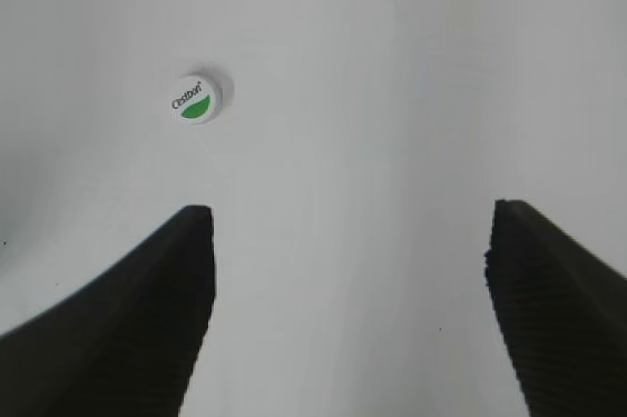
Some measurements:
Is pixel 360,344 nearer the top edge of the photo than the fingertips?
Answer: no
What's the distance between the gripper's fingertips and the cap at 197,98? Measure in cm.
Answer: 24.0 cm
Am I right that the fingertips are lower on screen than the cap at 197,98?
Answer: yes
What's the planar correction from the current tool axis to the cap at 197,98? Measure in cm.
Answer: 9.2 cm to the left, 4.8 cm down
